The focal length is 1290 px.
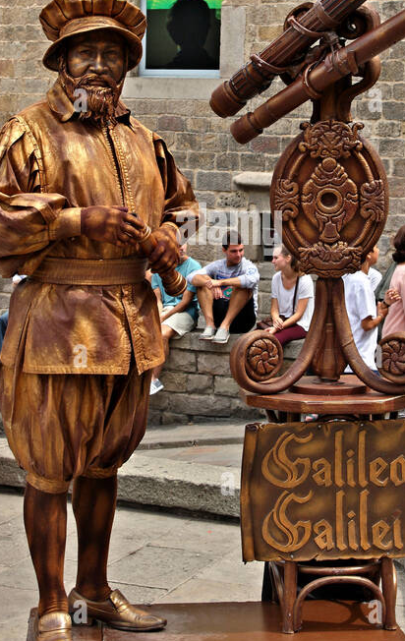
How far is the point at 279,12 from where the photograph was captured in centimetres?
1214

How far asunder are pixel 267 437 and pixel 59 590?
0.78 metres

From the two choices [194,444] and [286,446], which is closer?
[286,446]

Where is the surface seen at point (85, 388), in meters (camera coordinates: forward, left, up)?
(3.75, 0.34, -0.20)

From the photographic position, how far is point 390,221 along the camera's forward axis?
457 inches

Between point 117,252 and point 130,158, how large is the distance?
0.30 m

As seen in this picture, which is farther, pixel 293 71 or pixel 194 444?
pixel 194 444

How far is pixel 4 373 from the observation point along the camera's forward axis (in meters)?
3.80

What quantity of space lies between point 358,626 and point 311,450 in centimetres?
58

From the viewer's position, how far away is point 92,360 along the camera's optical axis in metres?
3.68

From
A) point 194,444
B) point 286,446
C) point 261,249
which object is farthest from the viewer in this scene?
point 261,249

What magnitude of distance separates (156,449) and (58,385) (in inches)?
242

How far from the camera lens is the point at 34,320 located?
3.71 m

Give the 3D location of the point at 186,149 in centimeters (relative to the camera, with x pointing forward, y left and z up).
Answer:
(1280, 16, 170)

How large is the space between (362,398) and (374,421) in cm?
7

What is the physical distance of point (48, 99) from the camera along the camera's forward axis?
387 cm

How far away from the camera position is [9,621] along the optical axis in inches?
209

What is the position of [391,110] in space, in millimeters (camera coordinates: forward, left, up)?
(11580, -1714, 1901)

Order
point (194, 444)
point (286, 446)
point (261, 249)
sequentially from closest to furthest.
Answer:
1. point (286, 446)
2. point (194, 444)
3. point (261, 249)

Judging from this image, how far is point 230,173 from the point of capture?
12.6 meters

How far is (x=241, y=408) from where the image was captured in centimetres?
1078

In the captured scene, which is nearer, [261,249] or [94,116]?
[94,116]

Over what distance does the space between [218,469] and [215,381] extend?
3.71 metres
